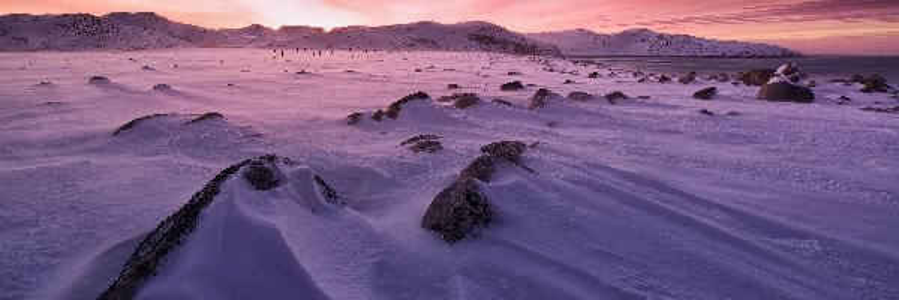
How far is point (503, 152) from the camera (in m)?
3.601
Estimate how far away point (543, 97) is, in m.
6.656
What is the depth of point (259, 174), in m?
2.465
